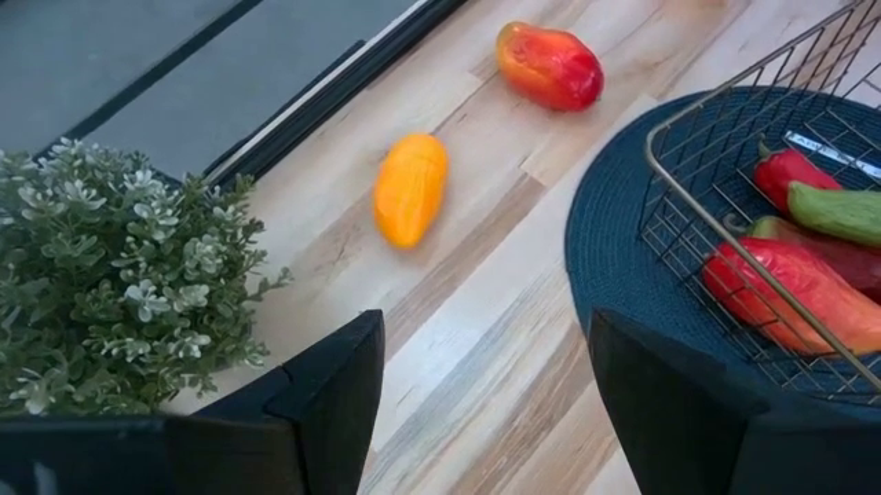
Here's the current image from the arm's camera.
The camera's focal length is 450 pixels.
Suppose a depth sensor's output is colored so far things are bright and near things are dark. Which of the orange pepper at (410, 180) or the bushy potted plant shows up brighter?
the orange pepper
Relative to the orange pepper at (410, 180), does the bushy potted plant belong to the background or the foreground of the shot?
the foreground
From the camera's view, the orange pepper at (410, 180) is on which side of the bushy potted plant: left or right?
right
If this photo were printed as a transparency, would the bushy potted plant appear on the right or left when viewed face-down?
right
